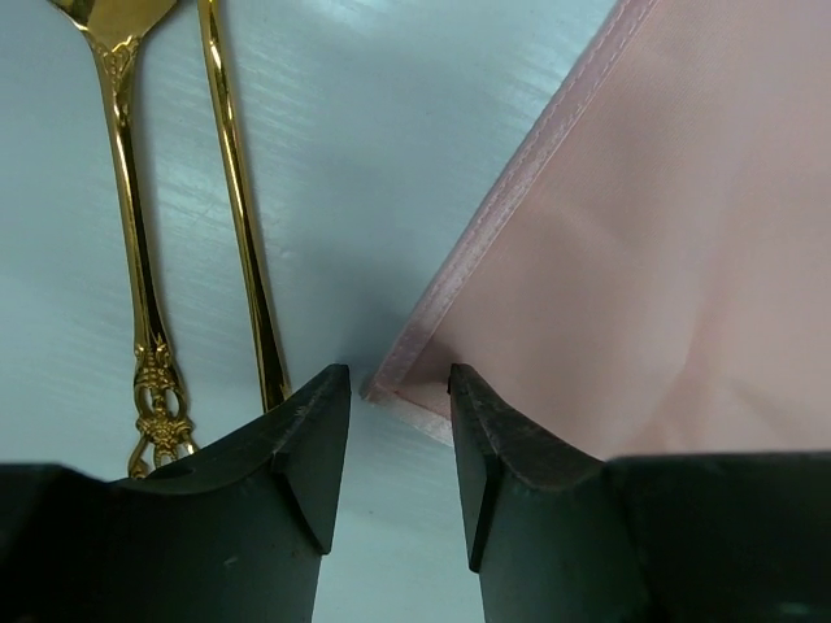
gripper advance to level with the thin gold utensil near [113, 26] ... 3.4 centimetres
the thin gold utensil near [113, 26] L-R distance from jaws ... 5.9 centimetres to the left
